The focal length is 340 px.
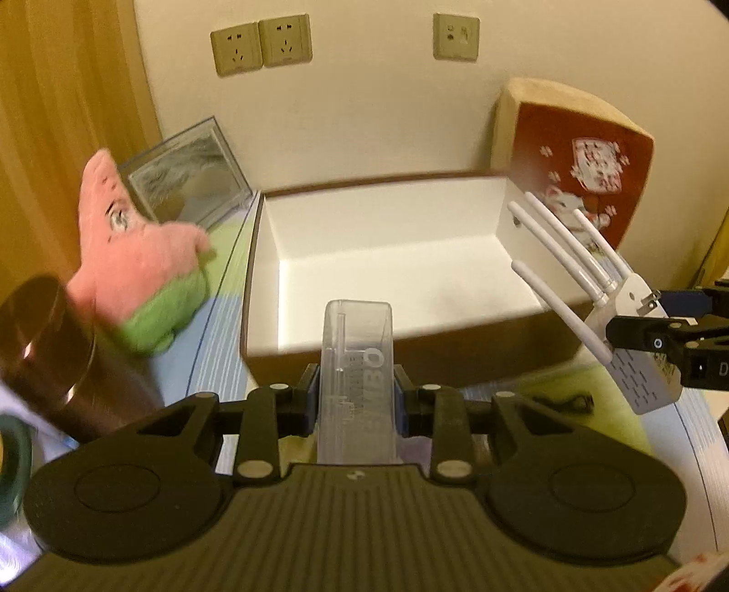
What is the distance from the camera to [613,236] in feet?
1.41

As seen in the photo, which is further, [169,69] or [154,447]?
[169,69]

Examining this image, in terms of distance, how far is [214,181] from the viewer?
0.54m

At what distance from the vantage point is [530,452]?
0.06 meters

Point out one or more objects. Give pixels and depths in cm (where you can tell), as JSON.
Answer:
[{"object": "clear plastic case", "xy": [356, 373]}, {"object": "brown metal flask", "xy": [41, 355]}, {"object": "black cable", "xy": [565, 402]}, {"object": "repeater", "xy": [638, 345], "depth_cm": 13.2}]

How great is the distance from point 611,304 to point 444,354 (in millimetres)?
140

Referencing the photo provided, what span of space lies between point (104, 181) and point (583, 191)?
649 millimetres

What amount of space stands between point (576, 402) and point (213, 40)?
0.74 meters

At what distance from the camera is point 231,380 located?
1.159 ft

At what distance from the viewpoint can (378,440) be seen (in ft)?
0.38

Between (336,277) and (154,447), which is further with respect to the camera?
(336,277)

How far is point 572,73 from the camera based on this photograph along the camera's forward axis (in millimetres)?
485

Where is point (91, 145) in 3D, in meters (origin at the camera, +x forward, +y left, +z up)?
(0.330, 0.364, 0.199)

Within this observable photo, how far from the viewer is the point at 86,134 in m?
0.31

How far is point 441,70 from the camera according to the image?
507 millimetres

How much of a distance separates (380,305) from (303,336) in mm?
262

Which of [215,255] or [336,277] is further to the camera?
[215,255]

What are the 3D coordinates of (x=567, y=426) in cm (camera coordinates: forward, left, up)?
(6.9, -5.4, -3.5)
